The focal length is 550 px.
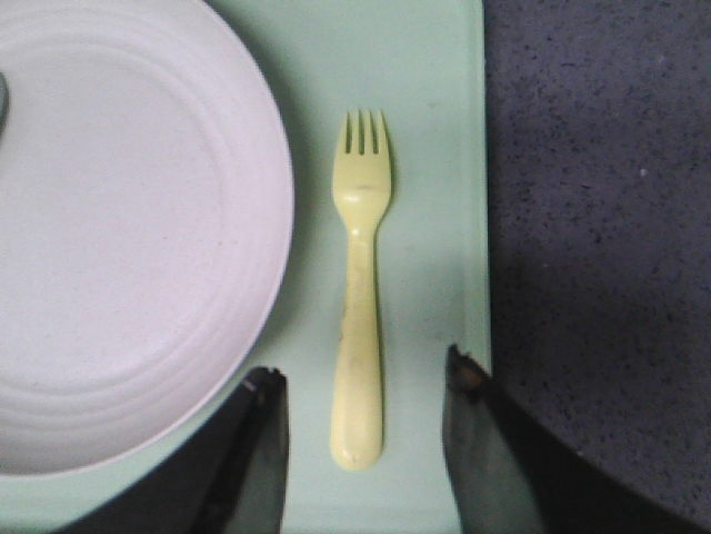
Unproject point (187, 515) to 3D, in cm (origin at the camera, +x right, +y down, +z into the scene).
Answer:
(-1.9, 3.1, 6.5)

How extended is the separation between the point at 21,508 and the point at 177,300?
0.375ft

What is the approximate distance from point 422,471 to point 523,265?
3.86 inches

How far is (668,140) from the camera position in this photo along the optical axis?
24.1 cm

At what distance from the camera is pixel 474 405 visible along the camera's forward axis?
92mm

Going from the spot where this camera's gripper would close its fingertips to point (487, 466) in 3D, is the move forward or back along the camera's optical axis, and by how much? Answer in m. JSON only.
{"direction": "back", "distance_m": 0.032}

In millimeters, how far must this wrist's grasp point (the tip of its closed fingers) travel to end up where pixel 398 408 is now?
126

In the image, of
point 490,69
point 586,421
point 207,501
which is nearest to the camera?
point 207,501

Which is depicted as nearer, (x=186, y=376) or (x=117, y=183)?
(x=186, y=376)

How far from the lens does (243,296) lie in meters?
0.241

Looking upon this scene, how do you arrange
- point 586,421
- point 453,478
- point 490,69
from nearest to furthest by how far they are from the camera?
point 453,478 < point 586,421 < point 490,69

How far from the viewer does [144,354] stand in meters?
0.249

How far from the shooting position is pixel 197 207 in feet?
0.831

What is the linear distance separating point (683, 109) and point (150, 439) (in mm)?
263

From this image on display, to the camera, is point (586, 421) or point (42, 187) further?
point (42, 187)

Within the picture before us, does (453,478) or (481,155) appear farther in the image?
(481,155)

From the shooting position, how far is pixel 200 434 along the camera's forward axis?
0.279 ft

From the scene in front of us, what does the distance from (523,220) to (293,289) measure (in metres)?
0.107

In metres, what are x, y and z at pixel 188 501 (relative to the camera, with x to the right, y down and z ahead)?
(-0.020, 0.030, 0.068)

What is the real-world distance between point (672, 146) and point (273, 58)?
18.3cm

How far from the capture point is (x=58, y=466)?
22.1cm

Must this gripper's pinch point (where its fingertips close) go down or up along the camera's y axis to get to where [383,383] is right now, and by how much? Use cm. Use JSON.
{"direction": "down", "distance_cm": 2.4}

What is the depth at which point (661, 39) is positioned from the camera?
246mm

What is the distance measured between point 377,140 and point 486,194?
55 millimetres

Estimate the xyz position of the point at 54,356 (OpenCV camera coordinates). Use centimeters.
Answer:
(-13.5, 4.7, 25.1)

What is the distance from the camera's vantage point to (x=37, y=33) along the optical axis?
0.258 metres

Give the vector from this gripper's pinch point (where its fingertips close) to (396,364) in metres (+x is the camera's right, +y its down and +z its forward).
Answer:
(0.016, 0.016, 0.122)
